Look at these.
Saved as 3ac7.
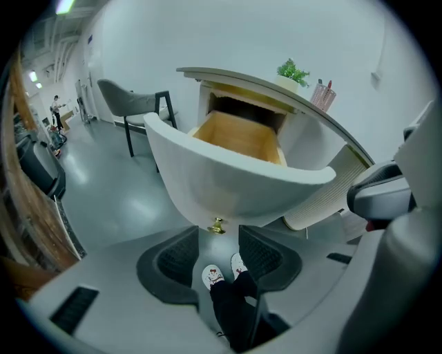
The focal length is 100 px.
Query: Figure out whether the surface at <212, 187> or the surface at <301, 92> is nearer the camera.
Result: surface at <212, 187>
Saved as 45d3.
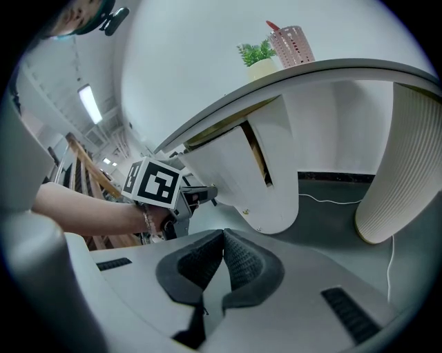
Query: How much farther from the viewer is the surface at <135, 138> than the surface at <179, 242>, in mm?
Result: 2628
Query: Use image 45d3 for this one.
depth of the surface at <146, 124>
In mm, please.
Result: 1642
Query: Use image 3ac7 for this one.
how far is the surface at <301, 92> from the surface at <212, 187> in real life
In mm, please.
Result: 251
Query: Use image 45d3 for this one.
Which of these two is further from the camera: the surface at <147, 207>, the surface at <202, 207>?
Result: surface at <202, 207>
